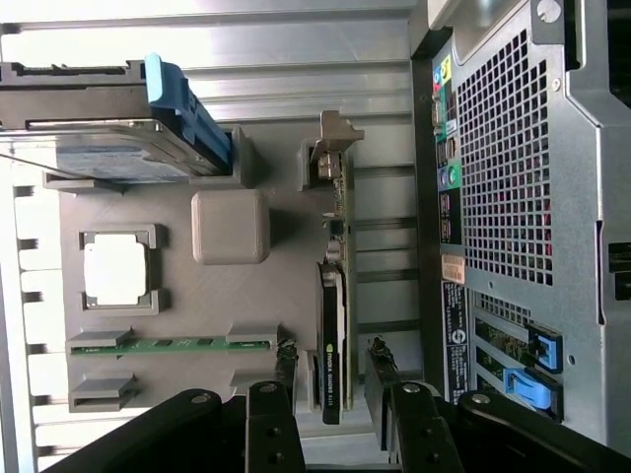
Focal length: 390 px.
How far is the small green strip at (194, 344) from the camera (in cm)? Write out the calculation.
True span ≈ 13.6 cm
Opposite edges: (71, 348), (268, 342)
Span in pixels = √((268 − 71)² + (348 − 342)²) = 197 px
Depth = focal length × true span ÷ span in pixels = 390 × 13.6 ÷ 197 = 26.9 cm
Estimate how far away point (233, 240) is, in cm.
14.9
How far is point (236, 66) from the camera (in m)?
0.289
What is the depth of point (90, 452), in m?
0.076
